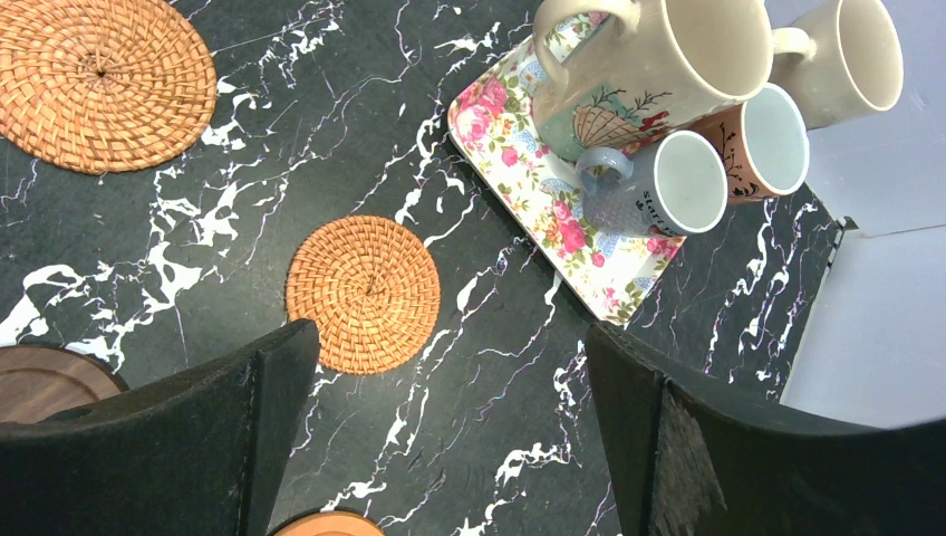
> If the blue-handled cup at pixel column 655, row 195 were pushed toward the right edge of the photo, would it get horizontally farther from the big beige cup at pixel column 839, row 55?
no
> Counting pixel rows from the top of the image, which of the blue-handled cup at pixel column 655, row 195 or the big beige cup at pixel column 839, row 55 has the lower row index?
the big beige cup
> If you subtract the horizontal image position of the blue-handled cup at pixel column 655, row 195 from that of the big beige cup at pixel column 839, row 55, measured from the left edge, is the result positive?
yes
